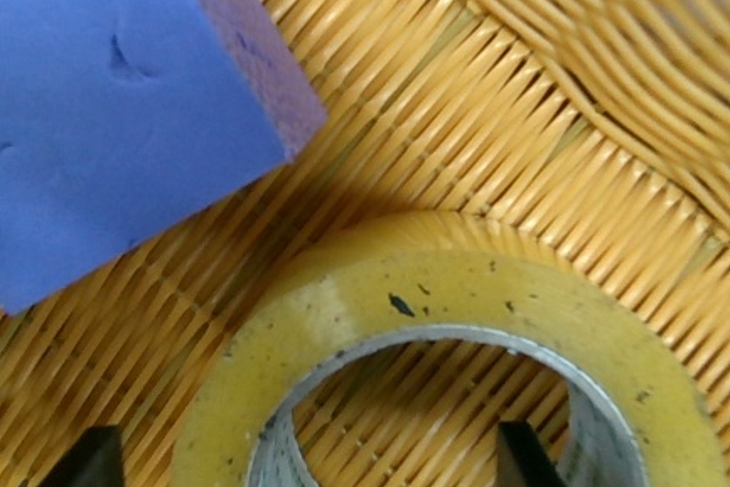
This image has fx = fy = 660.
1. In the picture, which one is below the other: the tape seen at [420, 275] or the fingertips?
The fingertips
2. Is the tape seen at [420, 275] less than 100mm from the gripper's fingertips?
Yep
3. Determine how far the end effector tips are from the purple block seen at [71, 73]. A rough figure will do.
~11cm
